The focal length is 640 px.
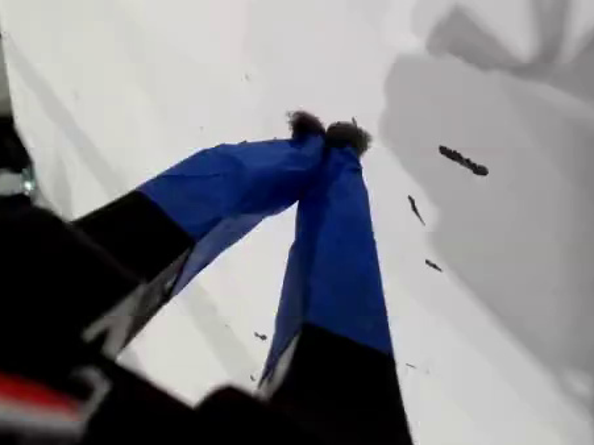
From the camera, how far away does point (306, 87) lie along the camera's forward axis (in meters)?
0.191

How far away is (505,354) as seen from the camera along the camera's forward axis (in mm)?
160

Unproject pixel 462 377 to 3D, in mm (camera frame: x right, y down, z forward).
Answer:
(44, 41, 173)

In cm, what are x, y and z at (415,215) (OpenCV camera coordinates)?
(3.2, -0.2, 17.1)

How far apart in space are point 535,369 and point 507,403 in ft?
0.047

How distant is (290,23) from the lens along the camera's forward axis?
190mm

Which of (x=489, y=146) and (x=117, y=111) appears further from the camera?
(x=117, y=111)

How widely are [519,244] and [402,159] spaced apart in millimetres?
38

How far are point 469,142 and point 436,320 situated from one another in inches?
2.02

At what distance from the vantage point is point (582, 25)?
12.5cm

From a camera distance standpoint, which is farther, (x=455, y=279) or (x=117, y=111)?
(x=117, y=111)

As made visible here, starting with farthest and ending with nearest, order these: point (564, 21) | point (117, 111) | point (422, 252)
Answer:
point (117, 111) > point (422, 252) > point (564, 21)

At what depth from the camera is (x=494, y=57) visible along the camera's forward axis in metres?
0.141

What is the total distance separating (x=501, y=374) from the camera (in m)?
0.162

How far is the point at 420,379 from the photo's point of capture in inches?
7.30

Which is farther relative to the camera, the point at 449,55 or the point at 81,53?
the point at 81,53

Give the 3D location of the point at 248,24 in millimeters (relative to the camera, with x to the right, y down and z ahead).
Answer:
(-16, -64, 207)

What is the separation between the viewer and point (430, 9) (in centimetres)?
15.1

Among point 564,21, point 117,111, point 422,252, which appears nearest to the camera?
point 564,21

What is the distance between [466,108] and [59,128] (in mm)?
377

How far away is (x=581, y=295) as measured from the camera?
13.9 centimetres

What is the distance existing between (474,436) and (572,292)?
5.5 cm

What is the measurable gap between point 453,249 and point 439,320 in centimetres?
2.2
